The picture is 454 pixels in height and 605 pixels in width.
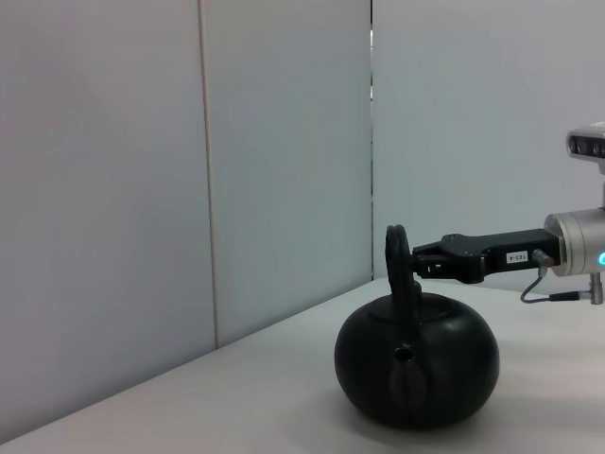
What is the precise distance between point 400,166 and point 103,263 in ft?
1.841

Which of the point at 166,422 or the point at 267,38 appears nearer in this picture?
the point at 166,422

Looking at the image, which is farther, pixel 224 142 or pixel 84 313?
pixel 224 142

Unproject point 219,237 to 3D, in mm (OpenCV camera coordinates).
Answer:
(-89, 10, 670)

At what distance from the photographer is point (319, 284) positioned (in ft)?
2.818

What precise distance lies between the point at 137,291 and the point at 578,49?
66.0cm

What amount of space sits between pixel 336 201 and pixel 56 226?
1.539 feet

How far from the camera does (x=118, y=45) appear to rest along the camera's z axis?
54.0cm

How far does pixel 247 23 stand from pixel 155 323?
36.3 centimetres

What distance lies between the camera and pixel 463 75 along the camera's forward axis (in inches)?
34.61

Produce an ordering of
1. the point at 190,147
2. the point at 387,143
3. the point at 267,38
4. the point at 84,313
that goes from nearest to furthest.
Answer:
the point at 84,313 < the point at 190,147 < the point at 267,38 < the point at 387,143

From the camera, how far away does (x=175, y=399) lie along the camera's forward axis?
541mm

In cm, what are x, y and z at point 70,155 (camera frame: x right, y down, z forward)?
(-19.7, -6.4, 50.7)

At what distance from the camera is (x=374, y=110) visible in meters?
0.965

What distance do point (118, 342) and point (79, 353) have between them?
0.138 ft

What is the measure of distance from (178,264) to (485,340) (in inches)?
12.81

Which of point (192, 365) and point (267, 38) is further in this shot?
point (267, 38)

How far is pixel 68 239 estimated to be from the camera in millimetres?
511

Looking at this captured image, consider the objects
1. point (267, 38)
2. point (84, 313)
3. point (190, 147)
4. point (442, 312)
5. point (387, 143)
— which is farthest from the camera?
point (387, 143)

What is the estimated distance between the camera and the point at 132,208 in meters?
0.566

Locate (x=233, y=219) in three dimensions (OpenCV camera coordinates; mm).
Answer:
(-75, -11, 689)

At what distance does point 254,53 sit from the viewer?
702mm

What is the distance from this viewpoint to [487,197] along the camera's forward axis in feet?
2.923
